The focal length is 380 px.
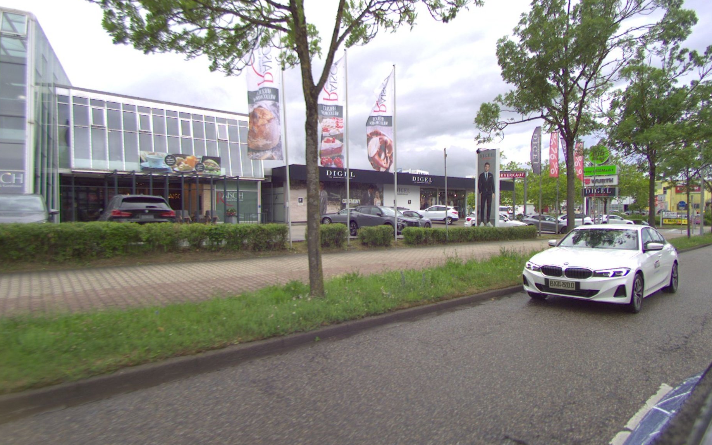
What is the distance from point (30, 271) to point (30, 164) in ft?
45.4

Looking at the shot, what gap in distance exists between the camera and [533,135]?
23.9 metres

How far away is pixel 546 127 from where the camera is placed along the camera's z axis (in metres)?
15.0

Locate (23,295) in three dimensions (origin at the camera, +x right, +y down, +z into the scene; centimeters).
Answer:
(-524, 111, 609)

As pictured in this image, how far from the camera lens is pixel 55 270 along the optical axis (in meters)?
8.12

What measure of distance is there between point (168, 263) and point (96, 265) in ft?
4.92

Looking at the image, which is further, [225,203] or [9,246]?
[225,203]

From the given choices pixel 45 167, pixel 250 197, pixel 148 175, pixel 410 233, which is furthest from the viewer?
pixel 250 197

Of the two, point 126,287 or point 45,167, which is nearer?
point 126,287

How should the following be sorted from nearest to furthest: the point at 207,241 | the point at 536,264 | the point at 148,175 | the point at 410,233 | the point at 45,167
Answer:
the point at 536,264 → the point at 207,241 → the point at 410,233 → the point at 45,167 → the point at 148,175

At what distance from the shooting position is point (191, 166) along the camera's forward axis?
25684 mm

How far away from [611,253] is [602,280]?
668 millimetres

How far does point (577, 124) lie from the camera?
45.7ft

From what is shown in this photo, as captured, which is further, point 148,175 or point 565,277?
point 148,175

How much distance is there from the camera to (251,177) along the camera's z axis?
1118 inches

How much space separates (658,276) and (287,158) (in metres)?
10.0

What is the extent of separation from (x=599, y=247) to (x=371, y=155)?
31.3 ft

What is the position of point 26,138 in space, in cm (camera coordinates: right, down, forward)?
(-1557, -380, 1813)

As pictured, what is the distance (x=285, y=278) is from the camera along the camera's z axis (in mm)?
8225

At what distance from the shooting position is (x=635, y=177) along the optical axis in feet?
203

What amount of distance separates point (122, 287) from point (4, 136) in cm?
1711

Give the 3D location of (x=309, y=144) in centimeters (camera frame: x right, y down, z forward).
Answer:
(-72, -118, 602)

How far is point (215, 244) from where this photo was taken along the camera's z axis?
11.2 meters
